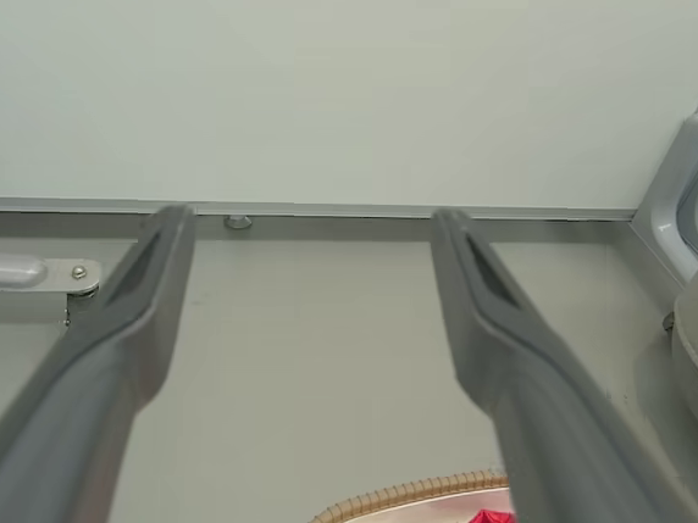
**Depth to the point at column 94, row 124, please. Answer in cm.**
61.6

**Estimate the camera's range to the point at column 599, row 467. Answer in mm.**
66

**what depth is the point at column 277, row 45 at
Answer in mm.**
595

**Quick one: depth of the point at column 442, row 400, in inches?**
26.2

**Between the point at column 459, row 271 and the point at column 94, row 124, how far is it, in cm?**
62.0

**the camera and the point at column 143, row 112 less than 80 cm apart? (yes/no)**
Yes

